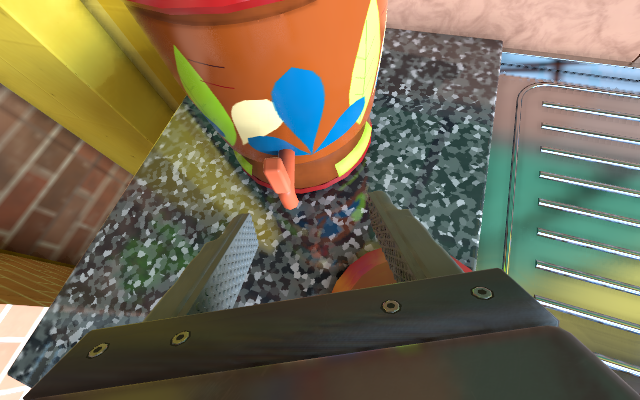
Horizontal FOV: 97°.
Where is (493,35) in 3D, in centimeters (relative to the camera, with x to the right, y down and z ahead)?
(26.0, -24.7, 42.5)

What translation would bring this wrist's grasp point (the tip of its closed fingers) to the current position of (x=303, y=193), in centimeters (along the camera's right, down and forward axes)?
(-1.5, -2.1, 17.0)

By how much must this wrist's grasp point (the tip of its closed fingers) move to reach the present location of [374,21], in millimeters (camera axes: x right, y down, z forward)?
(43, -137, 12)

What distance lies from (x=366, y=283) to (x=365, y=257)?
0.093 ft

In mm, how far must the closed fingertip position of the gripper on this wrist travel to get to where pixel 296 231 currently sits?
154

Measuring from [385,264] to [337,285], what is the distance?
0.174 ft

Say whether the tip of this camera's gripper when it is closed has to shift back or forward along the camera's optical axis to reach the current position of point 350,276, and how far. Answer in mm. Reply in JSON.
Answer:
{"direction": "forward", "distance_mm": 103}

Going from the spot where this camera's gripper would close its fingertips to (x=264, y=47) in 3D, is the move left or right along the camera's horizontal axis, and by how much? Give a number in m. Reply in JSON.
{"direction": "left", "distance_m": 0.027}

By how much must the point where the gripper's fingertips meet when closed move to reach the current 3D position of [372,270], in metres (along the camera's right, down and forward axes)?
(0.058, 0.058, 0.099)

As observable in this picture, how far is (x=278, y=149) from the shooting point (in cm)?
26.2

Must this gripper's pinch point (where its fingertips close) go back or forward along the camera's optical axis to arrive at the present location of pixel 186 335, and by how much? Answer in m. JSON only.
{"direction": "back", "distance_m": 0.117}

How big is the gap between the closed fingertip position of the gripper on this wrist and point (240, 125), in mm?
107

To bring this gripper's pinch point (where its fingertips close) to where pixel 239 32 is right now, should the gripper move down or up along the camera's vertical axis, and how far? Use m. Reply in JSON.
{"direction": "up", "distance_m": 0.105}

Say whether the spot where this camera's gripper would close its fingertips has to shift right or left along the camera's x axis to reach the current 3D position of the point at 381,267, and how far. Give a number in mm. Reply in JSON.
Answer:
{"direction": "right", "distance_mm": 67}

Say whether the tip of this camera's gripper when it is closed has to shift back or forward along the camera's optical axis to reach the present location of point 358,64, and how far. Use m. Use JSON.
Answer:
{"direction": "forward", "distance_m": 0.025}

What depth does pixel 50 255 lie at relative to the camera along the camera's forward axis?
1123 mm

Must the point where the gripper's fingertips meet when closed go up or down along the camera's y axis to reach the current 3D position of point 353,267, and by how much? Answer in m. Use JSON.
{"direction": "down", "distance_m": 0.057}

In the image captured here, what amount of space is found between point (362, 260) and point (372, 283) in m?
0.027

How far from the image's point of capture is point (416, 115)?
386 mm

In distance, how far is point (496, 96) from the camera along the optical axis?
1.265 feet
